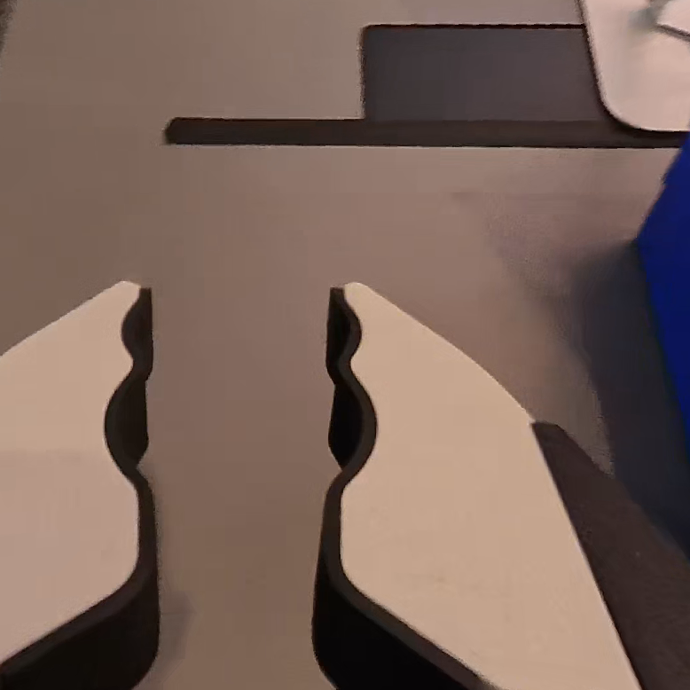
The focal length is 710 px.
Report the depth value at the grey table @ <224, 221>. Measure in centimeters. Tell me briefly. Seen from the camera, the grey table @ <224, 221> lies at a depth of 45.1 centimeters.
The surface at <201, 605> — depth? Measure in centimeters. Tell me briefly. The range from the camera to the surface at <201, 605> is 34.6 centimeters.
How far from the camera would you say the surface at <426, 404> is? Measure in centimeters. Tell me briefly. From the lens, the surface at <426, 404> is about 10.0 centimeters away.
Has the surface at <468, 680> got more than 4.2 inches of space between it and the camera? no
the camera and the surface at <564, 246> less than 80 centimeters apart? yes
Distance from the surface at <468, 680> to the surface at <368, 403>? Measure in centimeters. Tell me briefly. The surface at <368, 403> and the surface at <468, 680> sit about 4.0 centimeters from each other.
